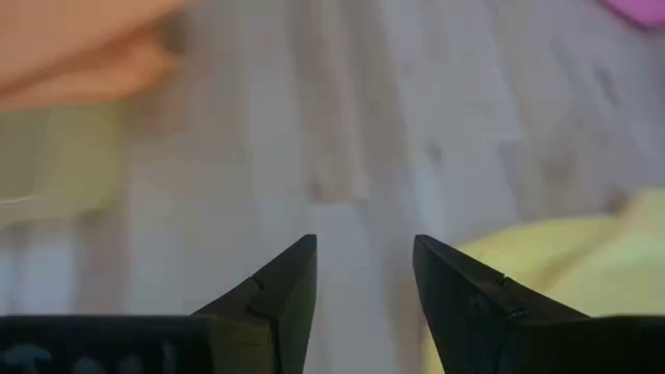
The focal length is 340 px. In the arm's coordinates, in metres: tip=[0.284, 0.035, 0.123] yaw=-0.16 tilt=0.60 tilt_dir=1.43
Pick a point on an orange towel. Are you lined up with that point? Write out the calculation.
Orange towel: at (84, 55)
Spot straight below the gripper: (351, 261)
Offset right in the image ≈ -0.187 m
Offset up in the image ≈ 0.137 m
Image right, in the arm's axes = (cos(yaw), sin(yaw)) = (cos(-0.16), sin(-0.16)) = (0.987, -0.159)
Image up, in the arm's axes = (-sin(yaw), cos(yaw)) = (0.159, 0.987)
Move = offset right × image right + offset up × image up = -0.187 × (0.987, -0.159) + 0.137 × (0.159, 0.987) = (-0.163, 0.165) m
New position = tip + move = (0.284, 0.035) + (-0.163, 0.165) = (0.121, 0.200) m
Distance to move = √((-0.163)² + 0.165²) = 0.232 m
Lined up (within 0.02 m)? 0.232 ≥ 0.02, so no
